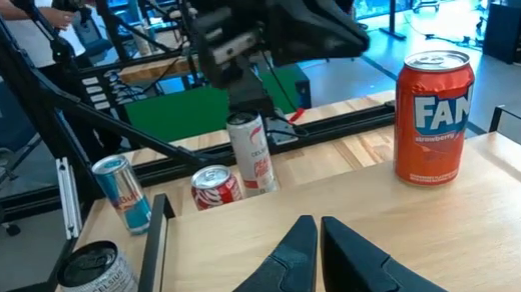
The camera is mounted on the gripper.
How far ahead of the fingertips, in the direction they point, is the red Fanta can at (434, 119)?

185 millimeters.

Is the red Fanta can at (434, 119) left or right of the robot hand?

Right.

